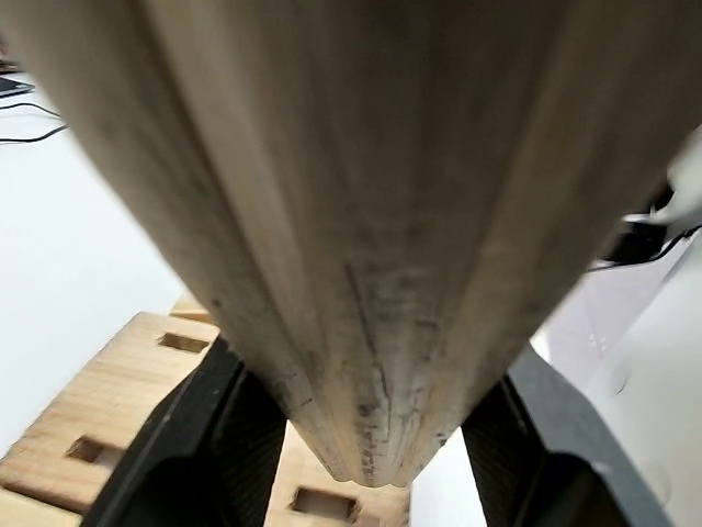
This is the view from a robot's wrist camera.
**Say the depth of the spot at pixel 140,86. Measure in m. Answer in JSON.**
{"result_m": 0.029}

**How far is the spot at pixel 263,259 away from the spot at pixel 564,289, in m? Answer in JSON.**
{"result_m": 0.038}

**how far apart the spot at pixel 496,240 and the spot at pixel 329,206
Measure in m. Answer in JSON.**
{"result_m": 0.018}

